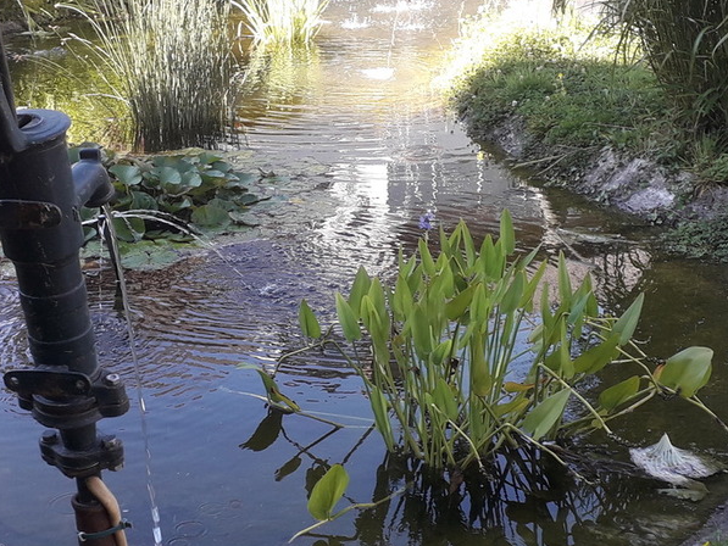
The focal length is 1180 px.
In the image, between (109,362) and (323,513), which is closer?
(323,513)

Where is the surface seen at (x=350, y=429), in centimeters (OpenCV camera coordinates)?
(-4, 46, 348)

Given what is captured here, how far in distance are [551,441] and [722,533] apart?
54 cm

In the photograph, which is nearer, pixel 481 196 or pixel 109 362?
pixel 109 362

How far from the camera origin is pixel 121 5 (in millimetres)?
6418

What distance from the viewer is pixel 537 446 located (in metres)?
3.26

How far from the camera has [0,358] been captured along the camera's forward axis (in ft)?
12.7

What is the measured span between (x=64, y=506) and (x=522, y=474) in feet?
3.99

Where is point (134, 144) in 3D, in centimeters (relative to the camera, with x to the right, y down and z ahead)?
(-120, -67, 610)

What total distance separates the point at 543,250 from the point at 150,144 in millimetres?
2325

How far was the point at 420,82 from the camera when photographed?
25.1ft

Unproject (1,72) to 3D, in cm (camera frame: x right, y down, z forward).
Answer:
(-52, -29, 167)

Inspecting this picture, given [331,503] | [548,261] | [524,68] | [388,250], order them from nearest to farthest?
[331,503]
[548,261]
[388,250]
[524,68]

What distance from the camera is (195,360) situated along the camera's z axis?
3932 millimetres

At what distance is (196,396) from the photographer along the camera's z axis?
12.1 ft

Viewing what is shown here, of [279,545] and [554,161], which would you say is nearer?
[279,545]

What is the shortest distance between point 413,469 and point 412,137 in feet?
11.3

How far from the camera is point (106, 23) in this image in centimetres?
749

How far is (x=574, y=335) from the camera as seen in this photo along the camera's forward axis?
3203mm

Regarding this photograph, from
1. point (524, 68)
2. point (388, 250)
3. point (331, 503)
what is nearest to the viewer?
point (331, 503)

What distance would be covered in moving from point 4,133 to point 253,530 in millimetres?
1676

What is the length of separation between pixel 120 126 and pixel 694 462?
162 inches

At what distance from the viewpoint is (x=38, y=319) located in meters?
1.70
